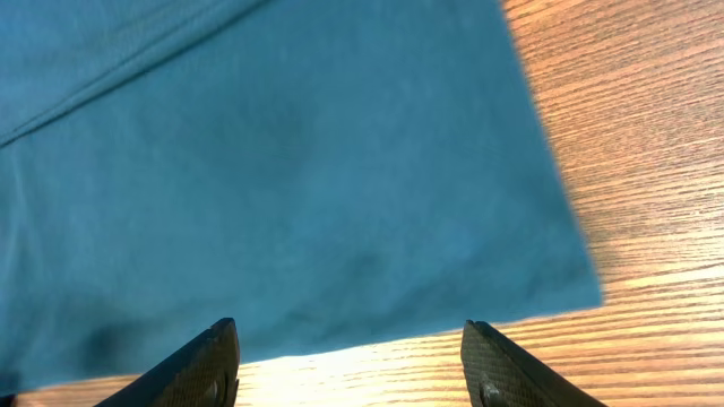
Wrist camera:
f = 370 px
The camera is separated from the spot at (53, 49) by 22 cm.
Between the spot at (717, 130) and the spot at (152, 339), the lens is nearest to the spot at (717, 130).
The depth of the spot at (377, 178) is 18 cm.
